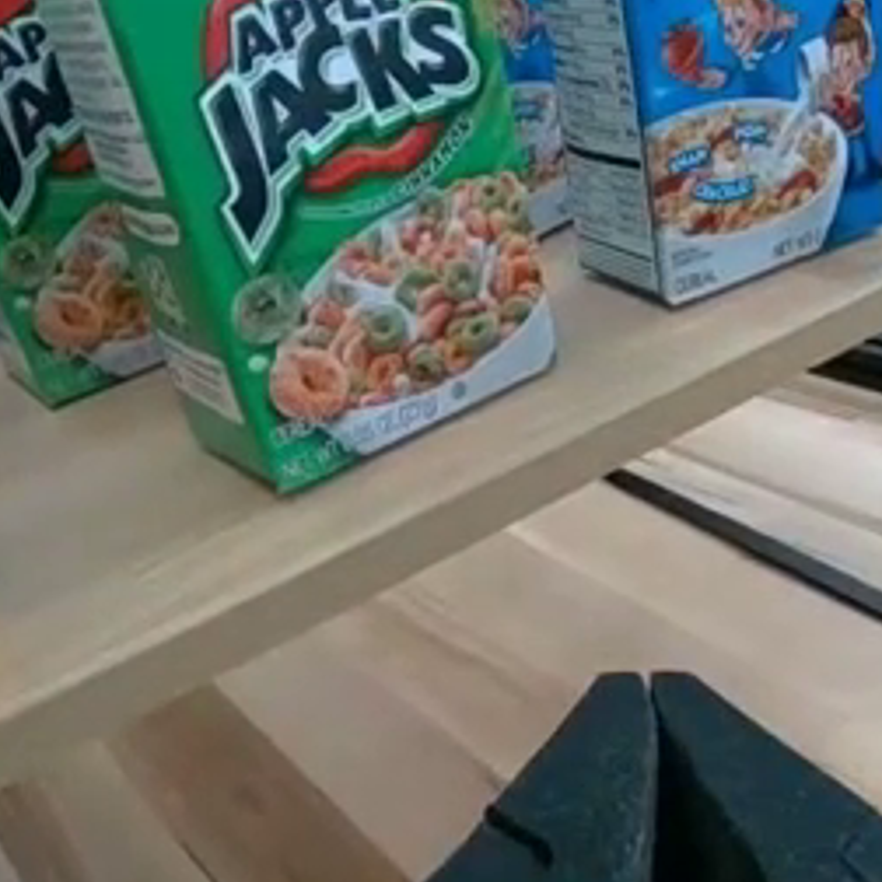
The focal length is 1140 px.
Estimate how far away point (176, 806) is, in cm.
37.5
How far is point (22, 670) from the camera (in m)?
0.19
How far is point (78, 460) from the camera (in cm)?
26.3
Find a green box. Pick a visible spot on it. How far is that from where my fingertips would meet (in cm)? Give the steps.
Where the fingertips would meet: at (655, 716), depth ≈ 10.9 cm
Green box: at (274, 43), depth ≈ 20.2 cm
Forward = object depth - fingertip depth = 20.2 - 10.9 = 9.3 cm
Right of the fingertips ≈ -5.9 cm
Down from the fingertips ≈ -10.4 cm
Straight-line distance = √(forward² + right² + down²) = √(9.3² + (-5.9)² + (-10.4)²) = 15.1 cm
